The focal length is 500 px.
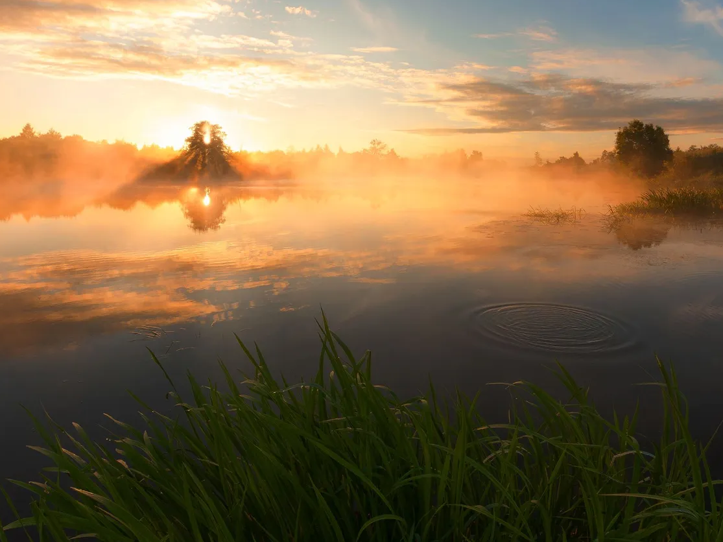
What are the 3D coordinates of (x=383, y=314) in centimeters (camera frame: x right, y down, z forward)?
(38, 75, 877)

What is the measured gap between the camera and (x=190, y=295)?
390 inches

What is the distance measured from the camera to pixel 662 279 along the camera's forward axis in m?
11.0

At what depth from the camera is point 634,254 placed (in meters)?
13.7

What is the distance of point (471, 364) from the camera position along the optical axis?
6661mm

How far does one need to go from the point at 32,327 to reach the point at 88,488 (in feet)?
23.8

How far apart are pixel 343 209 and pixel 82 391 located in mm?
21827

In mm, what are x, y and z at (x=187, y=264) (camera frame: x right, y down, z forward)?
(-4465, -176, 12777)

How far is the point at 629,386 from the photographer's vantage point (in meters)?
6.14

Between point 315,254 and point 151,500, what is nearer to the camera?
point 151,500

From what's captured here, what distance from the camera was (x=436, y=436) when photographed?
2.78m

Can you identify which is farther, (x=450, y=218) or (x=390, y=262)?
(x=450, y=218)

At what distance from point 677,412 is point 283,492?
1.92 metres

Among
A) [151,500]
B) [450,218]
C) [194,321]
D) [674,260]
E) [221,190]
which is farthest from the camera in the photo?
[221,190]

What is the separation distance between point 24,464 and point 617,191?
46120 mm

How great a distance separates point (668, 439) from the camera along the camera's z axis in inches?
108

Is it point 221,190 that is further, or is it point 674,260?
point 221,190

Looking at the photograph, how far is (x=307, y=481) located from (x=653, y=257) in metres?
13.2

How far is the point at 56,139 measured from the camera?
74.5 metres

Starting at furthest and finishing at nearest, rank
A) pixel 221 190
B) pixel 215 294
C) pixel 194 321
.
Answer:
pixel 221 190 → pixel 215 294 → pixel 194 321

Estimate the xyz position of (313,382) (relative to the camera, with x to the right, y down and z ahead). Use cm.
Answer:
(-28, 65, 294)

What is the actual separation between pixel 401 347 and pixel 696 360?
393cm

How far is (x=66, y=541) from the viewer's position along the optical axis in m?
2.00
